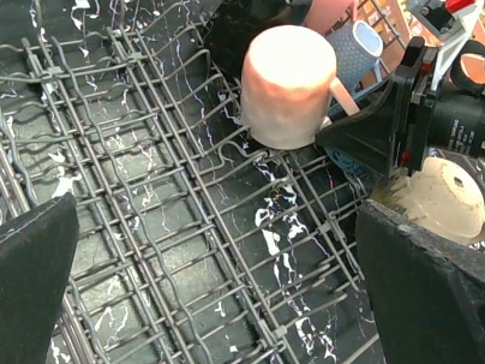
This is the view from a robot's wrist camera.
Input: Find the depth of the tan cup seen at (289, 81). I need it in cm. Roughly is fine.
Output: It's roughly 41 cm from the lens.
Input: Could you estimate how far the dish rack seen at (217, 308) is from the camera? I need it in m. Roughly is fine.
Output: 0.40 m.
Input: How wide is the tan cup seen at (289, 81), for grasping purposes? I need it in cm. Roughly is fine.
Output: Maybe 9 cm.
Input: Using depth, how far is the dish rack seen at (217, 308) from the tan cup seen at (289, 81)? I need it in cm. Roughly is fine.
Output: 20 cm or so.
